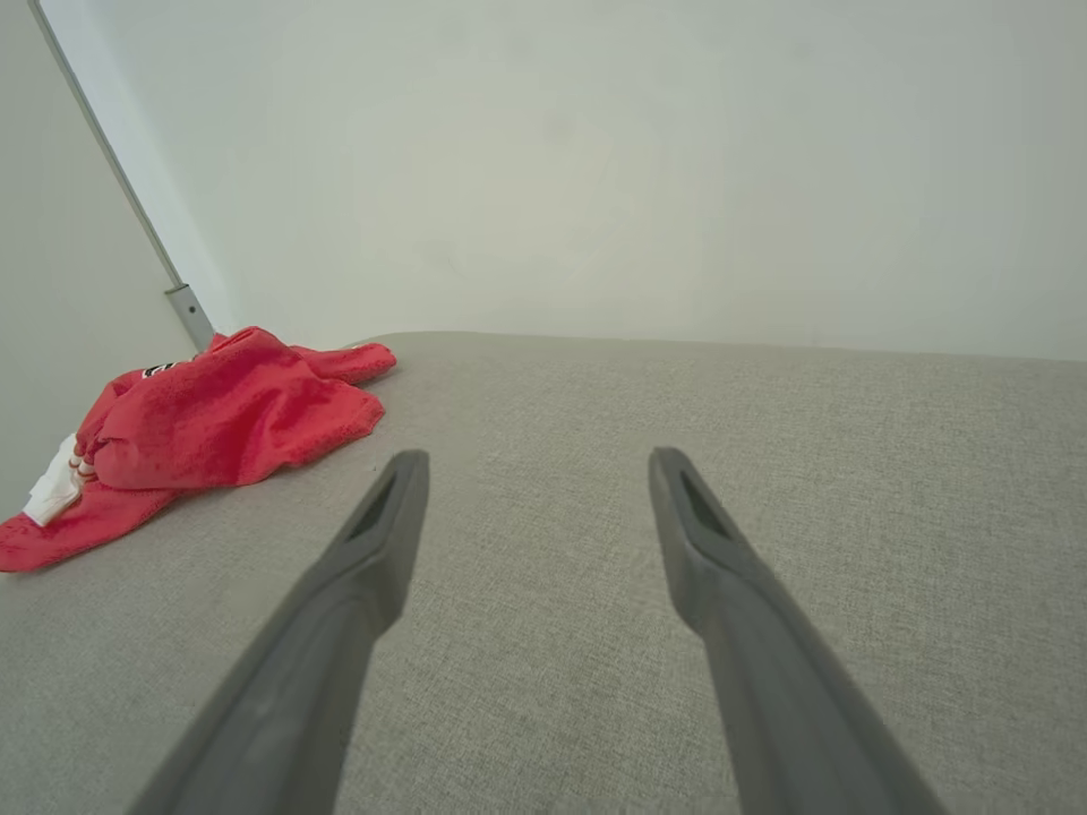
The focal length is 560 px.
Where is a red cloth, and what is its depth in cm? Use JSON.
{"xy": [212, 420], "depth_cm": 33.5}
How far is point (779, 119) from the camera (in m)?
0.441
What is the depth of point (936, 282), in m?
0.440
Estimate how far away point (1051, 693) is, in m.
0.154
